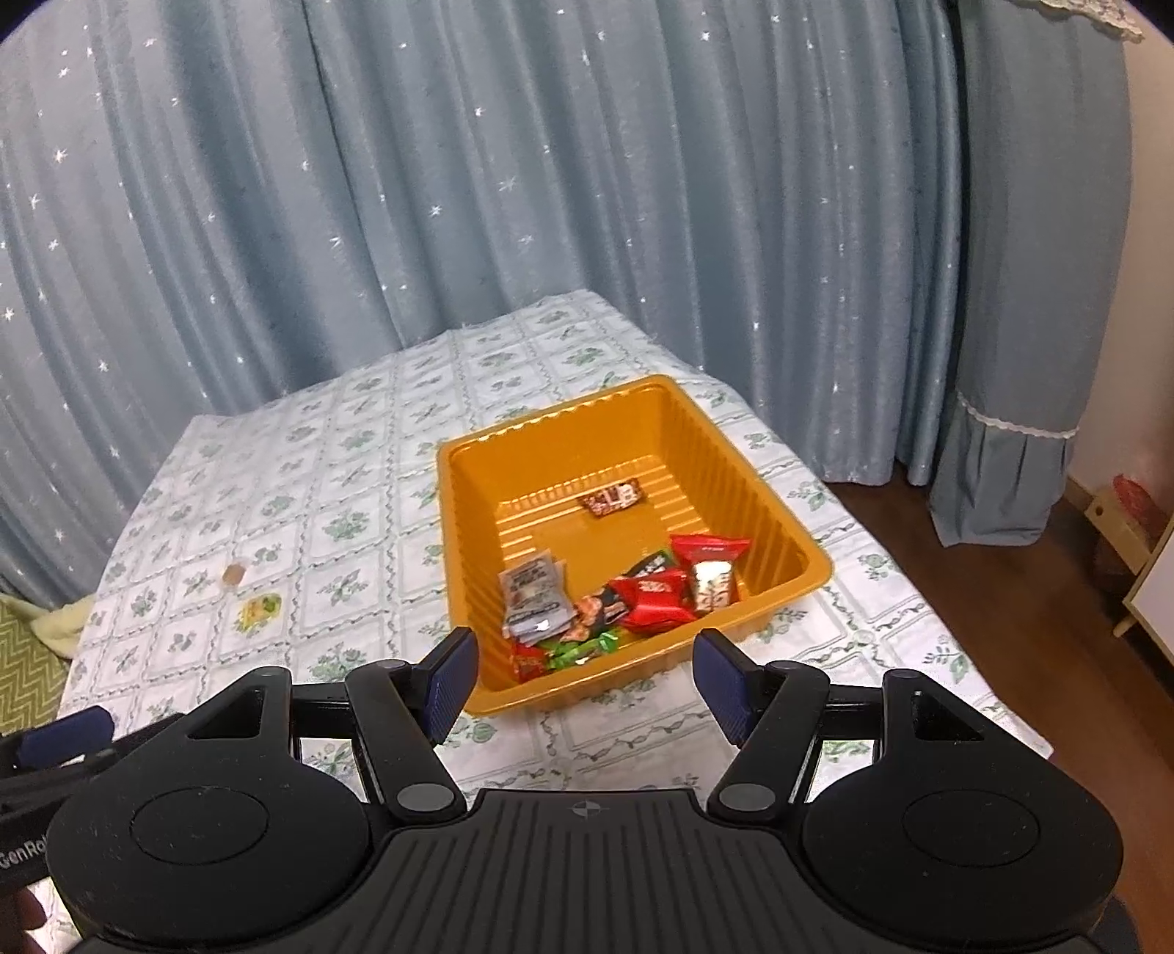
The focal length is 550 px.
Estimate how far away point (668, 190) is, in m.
0.90
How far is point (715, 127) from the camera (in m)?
0.77
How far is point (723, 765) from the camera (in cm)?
27.9
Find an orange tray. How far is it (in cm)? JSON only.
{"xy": [511, 481], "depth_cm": 49.0}
